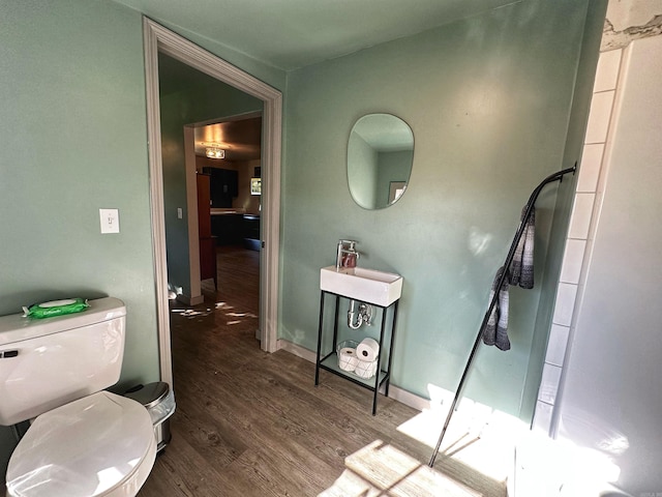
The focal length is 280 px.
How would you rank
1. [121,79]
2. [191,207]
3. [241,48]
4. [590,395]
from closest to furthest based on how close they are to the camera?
1. [590,395]
2. [121,79]
3. [241,48]
4. [191,207]

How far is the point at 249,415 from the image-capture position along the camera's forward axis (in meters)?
1.68

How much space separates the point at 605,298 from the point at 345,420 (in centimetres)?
144

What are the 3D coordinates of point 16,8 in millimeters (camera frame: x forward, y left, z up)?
(1021, 1166, 886)

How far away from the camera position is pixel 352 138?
6.16ft

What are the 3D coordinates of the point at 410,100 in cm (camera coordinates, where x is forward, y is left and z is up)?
(164, -47, 87)

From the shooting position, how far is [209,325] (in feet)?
9.32

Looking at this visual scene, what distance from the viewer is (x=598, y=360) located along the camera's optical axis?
817 mm

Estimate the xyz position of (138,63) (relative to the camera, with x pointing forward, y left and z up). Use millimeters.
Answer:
(1335, 934, 894)

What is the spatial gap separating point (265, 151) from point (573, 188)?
1.89 meters

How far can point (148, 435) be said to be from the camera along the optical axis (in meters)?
0.99

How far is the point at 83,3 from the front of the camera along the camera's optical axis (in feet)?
3.82

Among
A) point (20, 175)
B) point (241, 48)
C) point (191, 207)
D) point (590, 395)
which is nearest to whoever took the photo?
point (590, 395)

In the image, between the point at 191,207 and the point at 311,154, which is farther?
the point at 191,207

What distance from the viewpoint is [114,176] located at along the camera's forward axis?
1.32 metres

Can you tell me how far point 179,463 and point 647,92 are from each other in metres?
2.26

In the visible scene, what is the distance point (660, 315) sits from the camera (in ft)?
2.43

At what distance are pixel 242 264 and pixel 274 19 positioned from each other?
4.50m

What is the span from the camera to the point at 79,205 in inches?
48.4

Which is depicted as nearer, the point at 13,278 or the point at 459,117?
the point at 13,278

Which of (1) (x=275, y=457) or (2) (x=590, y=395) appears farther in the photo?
(1) (x=275, y=457)

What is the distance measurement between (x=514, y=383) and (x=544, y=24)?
5.81ft

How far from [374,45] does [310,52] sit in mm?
418
